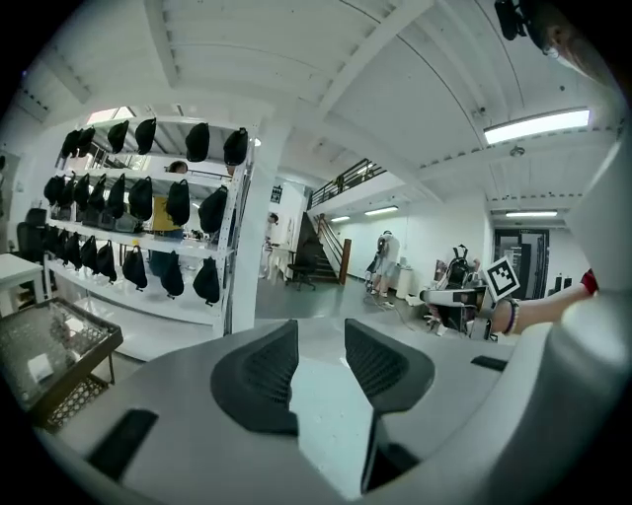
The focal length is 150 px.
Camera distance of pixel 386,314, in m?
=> 2.288 m
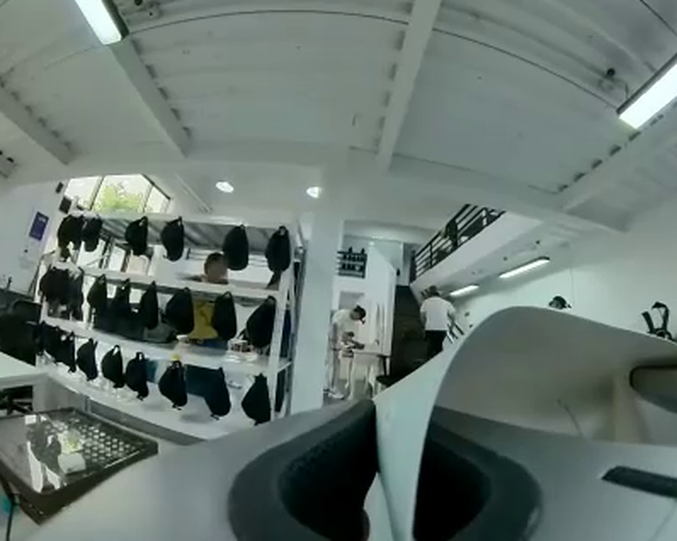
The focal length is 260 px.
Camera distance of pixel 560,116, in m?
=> 1.321 m
